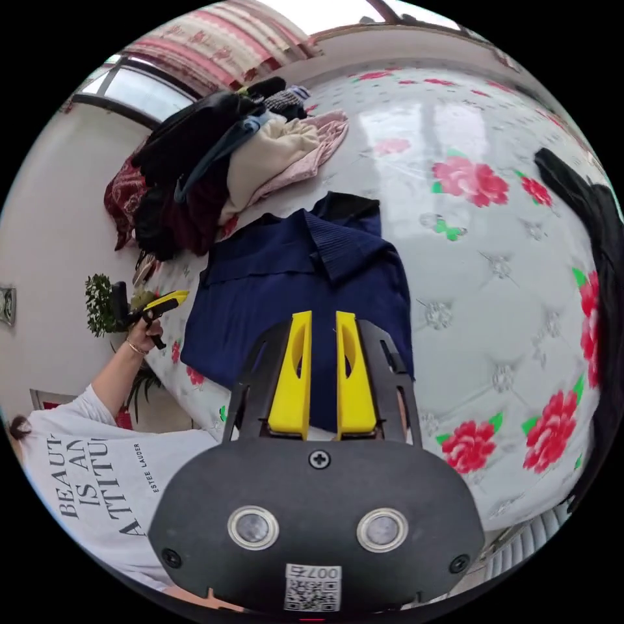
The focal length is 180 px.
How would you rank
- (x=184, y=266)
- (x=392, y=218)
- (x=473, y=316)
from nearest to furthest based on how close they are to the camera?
(x=473, y=316), (x=392, y=218), (x=184, y=266)

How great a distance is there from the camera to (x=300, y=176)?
1.253 ft

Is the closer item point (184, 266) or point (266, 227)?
point (266, 227)

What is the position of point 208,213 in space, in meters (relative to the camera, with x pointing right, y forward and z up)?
(-0.361, 0.502, 0.353)

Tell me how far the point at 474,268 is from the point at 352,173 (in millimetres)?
342

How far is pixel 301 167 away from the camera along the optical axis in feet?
1.23

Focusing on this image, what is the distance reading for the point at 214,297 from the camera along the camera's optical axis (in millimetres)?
490

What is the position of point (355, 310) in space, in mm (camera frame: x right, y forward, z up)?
(65, 278, 11)

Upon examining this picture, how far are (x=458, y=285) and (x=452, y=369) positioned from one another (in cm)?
12.6

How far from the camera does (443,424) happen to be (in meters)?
0.20

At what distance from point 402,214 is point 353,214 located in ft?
0.31

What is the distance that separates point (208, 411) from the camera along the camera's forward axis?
1.424 ft

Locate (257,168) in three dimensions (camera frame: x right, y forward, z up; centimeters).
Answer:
(-15.4, 38.1, 40.0)

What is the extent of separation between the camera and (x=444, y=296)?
0.23m

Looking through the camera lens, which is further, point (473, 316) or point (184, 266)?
point (184, 266)

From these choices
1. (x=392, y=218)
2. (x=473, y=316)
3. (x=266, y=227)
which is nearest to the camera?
(x=473, y=316)

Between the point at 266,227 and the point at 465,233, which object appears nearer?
the point at 465,233

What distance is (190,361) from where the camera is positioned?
1.625 ft

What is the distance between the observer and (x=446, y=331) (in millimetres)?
225

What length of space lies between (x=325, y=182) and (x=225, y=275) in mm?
370

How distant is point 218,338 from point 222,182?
1.543 ft

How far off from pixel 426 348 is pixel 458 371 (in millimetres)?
61

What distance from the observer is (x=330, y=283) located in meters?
0.31
